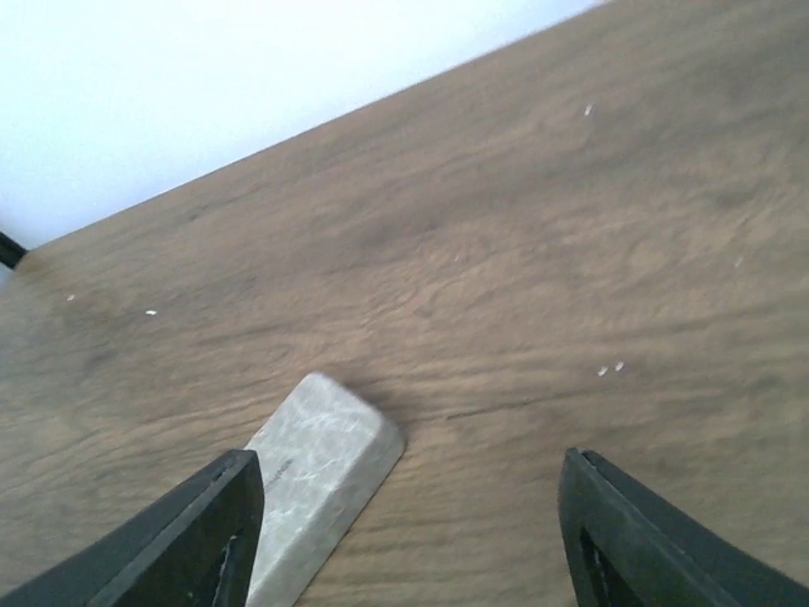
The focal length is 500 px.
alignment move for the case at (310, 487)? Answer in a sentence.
Centering the claw on the case at (310, 487) means moving it 47 mm to the left and 107 mm down.
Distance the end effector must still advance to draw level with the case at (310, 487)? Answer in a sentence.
The approach depth from the fingertips to the case at (310, 487) is about 103 mm.
